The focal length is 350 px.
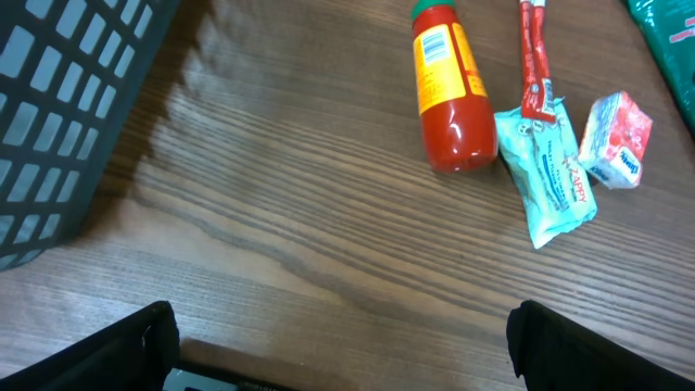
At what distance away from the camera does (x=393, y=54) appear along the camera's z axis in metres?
0.345

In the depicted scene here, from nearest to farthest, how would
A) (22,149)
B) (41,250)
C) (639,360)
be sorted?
1. (639,360)
2. (22,149)
3. (41,250)

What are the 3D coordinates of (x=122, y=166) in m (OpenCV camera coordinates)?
(-0.213, -0.028, 0.330)

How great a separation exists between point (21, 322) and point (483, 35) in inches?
20.24

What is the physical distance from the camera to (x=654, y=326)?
13.08 inches

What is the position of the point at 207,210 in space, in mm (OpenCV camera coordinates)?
(-131, 13, 329)

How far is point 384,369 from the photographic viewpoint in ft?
1.062

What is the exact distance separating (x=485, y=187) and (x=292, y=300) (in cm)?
21.2

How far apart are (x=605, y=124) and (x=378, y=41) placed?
0.220 m

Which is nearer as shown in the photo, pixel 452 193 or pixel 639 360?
pixel 639 360

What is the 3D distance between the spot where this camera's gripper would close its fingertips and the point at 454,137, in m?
0.224

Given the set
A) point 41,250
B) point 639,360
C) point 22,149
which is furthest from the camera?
point 41,250

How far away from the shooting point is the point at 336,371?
322mm

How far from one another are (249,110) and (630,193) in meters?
0.380

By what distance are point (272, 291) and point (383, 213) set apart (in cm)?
12.7

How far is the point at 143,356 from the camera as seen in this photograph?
0.081 m

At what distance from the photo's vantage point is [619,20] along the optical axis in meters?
0.355

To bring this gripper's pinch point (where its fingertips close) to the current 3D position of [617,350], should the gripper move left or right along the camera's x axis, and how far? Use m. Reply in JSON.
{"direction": "right", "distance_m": 0.053}

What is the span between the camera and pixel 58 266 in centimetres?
32.2

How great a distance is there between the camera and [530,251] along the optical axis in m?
0.335

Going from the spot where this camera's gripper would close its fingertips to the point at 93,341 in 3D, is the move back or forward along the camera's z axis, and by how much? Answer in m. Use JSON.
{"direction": "back", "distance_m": 0.025}

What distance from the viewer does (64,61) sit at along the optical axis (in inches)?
8.67

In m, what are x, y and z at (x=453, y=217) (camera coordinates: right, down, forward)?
(0.101, 0.020, 0.335)

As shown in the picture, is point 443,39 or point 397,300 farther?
point 397,300

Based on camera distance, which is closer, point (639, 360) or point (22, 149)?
point (639, 360)

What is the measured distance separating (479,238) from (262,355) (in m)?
0.230

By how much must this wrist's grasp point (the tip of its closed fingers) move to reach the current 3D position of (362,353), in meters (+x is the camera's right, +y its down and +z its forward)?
(0.014, 0.111, 0.229)
